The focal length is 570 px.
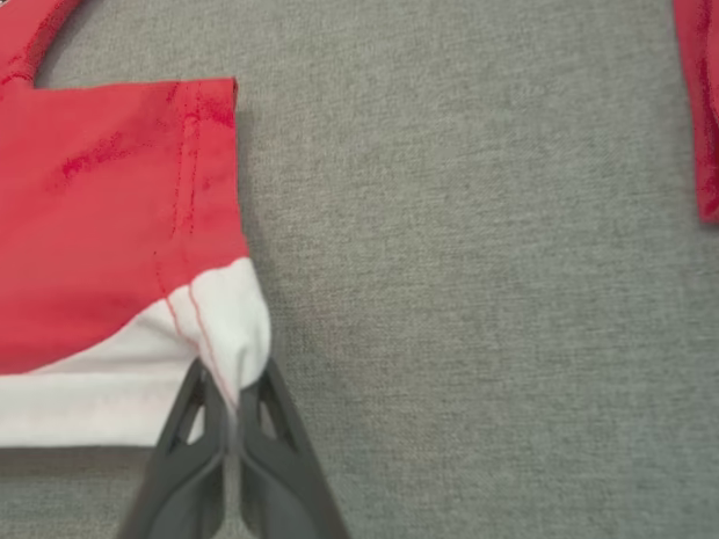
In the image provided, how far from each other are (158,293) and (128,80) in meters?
0.116

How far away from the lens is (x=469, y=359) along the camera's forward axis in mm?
164

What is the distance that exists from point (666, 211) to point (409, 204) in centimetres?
6.5

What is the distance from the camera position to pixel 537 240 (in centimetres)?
17.6

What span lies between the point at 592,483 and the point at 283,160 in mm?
130

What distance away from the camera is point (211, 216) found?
179 millimetres

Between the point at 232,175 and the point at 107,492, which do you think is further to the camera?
the point at 232,175

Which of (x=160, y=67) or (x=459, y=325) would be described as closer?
(x=459, y=325)

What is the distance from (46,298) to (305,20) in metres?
0.142

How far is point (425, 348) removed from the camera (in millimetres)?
166

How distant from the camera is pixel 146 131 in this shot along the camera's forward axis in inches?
8.06

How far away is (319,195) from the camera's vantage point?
0.191 meters

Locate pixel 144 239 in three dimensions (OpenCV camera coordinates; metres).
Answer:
(-0.069, -0.010, 0.177)

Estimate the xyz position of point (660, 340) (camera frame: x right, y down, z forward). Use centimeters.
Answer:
(7.2, 1.8, 15.9)

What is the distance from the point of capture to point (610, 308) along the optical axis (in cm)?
16.5

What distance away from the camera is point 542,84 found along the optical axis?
0.646 ft

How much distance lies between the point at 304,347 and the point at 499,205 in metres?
0.069

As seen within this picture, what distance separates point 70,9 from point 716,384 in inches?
11.11

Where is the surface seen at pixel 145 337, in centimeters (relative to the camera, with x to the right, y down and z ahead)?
(-6.1, 2.0, 15.6)

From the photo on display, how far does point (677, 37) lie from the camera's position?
0.197 m
